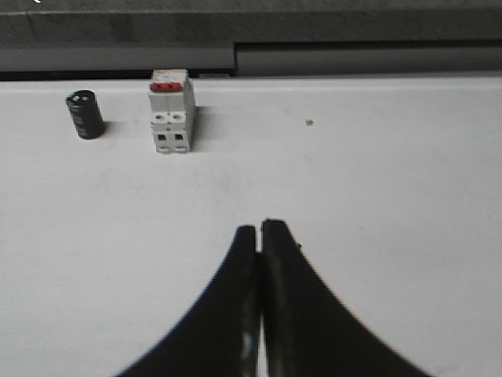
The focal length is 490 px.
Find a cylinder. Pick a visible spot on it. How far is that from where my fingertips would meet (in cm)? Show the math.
Where the fingertips would meet: at (270, 261), depth ≈ 11.7 cm
Cylinder: at (81, 102), depth ≈ 51.4 cm
Forward = object depth - fingertip depth = 51.4 - 11.7 = 39.7 cm
Right of the fingertips ≈ -18.8 cm
Down from the fingertips ≈ -5.9 cm
Straight-line distance = sqrt(forward^2 + right^2 + down^2) = sqrt(39.7^2 + (-18.8)^2 + (-5.9)^2) = 44.3 cm
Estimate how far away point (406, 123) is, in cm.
55.4
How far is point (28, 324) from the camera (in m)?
0.376
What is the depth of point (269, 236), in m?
0.106
